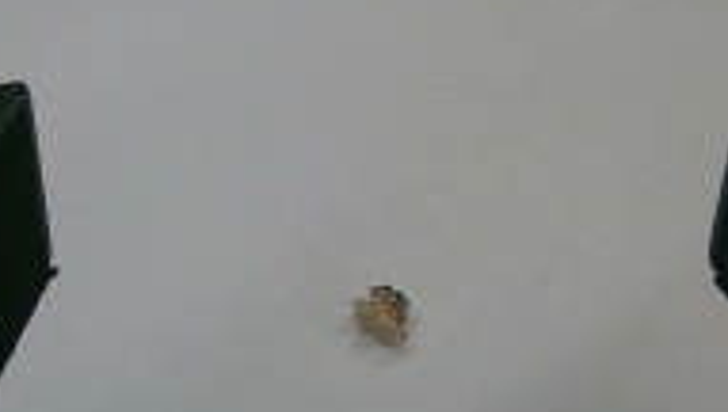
What is the Euclidean distance between the white table near column 276, row 32 and point column 421, row 204? Roughly is fine.
Answer: 10 cm.
What's farther from the viewpoint: point column 173, row 177 or the white table near column 276, row 32?
Answer: The white table near column 276, row 32.
distance from point column 329, row 36 to point column 695, row 66? Roughly is fine.
Answer: 12 cm.
Next, the distance between point column 97, row 131 and point column 417, row 173. Roughly is fine.
Answer: 10 cm.
